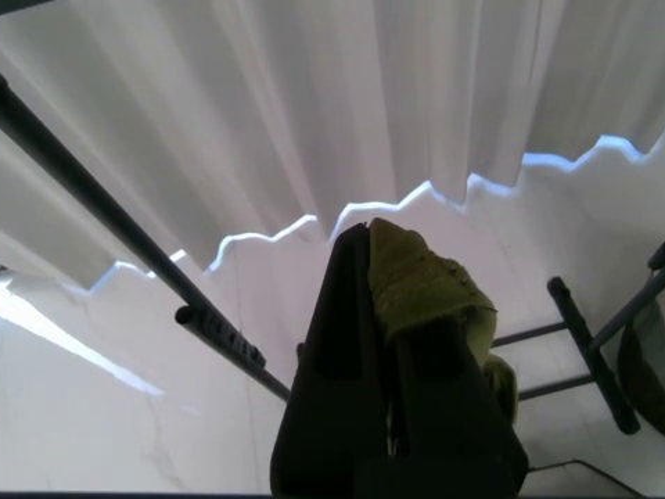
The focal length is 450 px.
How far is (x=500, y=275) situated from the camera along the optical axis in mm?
1278

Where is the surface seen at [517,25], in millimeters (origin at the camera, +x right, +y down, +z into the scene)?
(403, -486, 969)

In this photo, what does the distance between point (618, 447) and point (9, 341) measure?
1.739 metres

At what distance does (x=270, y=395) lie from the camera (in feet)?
3.966

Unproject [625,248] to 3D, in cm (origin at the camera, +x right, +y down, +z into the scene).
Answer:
(82.6, -0.2, 125.5)

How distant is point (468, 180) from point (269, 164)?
2.083 feet

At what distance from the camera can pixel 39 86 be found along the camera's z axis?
34.04 inches

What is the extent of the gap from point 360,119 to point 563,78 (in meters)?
0.539

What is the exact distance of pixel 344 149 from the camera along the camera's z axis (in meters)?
1.225

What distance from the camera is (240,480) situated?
1116mm

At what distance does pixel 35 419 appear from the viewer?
1.277 m

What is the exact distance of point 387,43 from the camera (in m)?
0.952

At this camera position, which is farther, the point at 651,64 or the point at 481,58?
the point at 651,64

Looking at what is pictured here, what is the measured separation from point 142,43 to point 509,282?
1071 mm

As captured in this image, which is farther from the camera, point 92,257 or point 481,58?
point 92,257

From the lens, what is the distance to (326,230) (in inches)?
55.05

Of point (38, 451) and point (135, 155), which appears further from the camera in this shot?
point (38, 451)

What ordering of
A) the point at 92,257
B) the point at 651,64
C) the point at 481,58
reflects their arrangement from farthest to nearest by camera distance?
the point at 92,257, the point at 651,64, the point at 481,58

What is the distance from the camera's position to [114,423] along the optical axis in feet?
4.058

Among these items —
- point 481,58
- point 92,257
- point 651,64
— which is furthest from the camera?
point 92,257

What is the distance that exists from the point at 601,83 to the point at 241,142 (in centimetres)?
93.6

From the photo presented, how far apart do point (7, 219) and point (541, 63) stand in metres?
1.389

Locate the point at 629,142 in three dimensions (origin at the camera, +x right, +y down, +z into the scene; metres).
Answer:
(0.930, -0.335, 1.392)
